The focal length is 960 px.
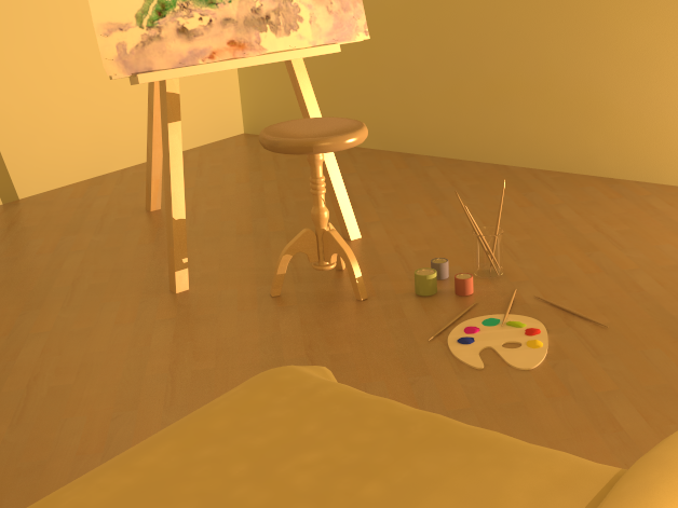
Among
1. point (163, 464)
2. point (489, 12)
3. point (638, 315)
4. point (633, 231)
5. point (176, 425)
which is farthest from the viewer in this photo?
point (489, 12)

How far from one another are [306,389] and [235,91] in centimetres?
414

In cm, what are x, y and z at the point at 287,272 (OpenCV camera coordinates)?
(-18, 7, 342)

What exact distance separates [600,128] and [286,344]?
6.86ft

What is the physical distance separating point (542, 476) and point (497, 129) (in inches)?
134

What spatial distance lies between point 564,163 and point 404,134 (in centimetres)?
91

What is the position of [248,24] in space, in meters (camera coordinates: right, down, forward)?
(-0.31, -0.80, 3.33)

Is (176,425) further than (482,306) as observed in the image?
No

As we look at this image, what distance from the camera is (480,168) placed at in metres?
4.57

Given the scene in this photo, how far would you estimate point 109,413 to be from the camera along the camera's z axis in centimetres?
252

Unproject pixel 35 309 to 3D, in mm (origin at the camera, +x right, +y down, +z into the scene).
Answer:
(-1014, 184, 3257)

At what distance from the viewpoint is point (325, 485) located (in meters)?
1.37

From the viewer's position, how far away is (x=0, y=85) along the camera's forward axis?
14.5ft

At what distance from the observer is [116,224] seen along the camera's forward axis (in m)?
4.10

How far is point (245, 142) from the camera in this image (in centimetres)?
543

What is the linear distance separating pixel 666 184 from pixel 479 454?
3.02 m

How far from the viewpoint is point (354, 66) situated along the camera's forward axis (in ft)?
16.4

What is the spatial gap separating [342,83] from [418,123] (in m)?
0.51

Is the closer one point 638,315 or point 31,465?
point 31,465

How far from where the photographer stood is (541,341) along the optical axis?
8.93 ft

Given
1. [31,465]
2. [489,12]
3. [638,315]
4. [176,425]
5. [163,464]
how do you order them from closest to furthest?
[163,464]
[176,425]
[31,465]
[638,315]
[489,12]

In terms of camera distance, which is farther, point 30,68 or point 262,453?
point 30,68

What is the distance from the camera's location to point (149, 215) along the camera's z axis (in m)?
4.21
